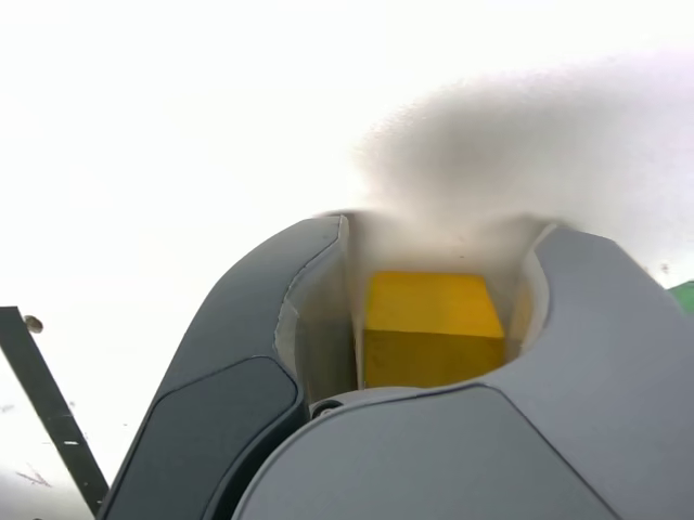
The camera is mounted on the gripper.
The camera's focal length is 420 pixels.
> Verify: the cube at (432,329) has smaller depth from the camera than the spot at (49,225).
yes
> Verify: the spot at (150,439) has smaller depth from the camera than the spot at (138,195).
yes
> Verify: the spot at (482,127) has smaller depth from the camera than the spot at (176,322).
yes
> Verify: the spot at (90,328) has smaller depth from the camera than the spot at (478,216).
no
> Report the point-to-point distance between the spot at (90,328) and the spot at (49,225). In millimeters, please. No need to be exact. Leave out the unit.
48
